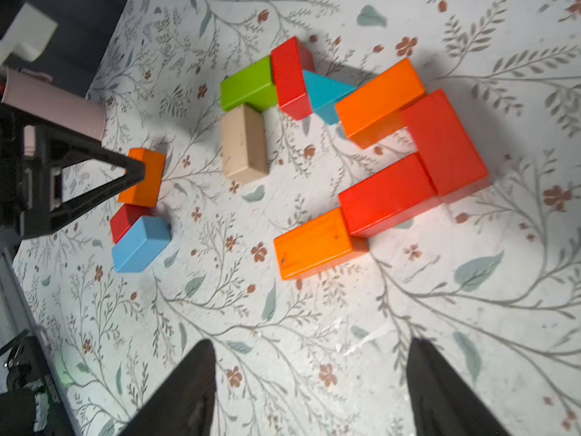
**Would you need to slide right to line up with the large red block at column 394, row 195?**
yes

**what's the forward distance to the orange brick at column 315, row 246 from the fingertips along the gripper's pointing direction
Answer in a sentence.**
The along-axis distance from the fingertips to the orange brick at column 315, row 246 works out to 11.5 centimeters.

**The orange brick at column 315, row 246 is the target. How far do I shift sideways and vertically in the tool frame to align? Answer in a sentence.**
To center the orange brick at column 315, row 246 on the tool axis, the gripper moves 0.1 centimeters left and 5.1 centimeters down.

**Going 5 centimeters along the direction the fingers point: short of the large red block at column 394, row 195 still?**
yes

